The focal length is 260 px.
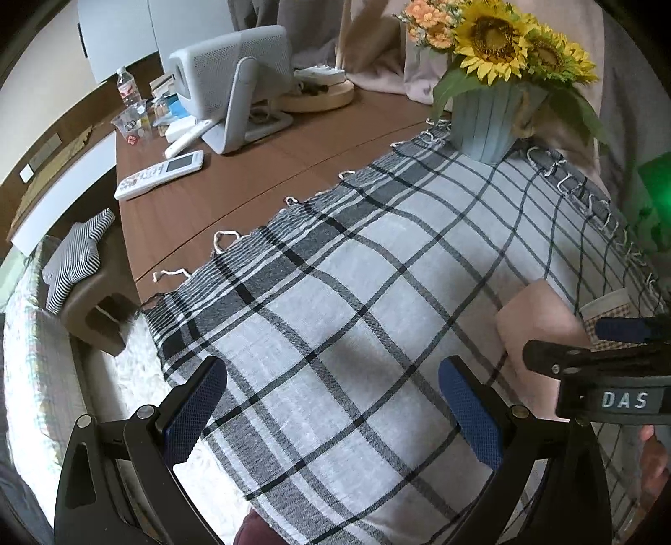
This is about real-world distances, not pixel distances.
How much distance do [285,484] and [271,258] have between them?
0.186 meters

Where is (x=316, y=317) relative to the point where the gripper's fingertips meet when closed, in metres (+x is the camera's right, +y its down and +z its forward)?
(-0.012, -0.009, 0.069)

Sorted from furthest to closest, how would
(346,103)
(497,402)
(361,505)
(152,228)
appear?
(346,103) → (152,228) → (361,505) → (497,402)

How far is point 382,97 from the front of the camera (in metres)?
0.441

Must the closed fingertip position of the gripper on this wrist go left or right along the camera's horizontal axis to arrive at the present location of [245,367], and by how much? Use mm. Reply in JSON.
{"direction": "left", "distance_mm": 65}

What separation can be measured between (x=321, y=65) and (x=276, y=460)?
64.3 centimetres

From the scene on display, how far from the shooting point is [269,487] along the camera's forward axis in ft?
0.445

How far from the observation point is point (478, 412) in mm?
69

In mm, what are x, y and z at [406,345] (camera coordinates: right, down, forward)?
(57, 46, 187)

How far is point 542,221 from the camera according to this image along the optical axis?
10.11 inches

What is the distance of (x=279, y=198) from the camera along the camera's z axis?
27.3cm

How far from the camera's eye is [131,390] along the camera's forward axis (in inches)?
32.28

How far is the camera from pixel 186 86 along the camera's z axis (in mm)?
216

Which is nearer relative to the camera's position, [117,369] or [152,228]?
[152,228]

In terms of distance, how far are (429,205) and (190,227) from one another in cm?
26.8

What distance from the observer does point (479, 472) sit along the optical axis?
13.3 centimetres

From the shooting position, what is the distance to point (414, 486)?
0.134m

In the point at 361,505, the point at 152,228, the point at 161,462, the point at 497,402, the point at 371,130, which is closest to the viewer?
the point at 161,462

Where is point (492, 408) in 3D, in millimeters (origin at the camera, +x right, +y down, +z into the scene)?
(52, 41, 65)

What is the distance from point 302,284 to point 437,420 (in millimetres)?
152

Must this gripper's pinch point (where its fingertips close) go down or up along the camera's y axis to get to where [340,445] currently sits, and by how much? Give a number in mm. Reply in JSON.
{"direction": "down", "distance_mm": 76}

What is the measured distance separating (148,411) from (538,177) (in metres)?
0.538

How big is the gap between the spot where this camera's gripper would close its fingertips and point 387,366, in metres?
0.069

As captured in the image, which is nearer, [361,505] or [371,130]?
[361,505]

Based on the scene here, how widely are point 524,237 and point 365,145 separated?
24.5 cm

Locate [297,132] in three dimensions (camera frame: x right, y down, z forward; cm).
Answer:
(-5.5, -23.9, 35.3)

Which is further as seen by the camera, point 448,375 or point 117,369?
point 117,369
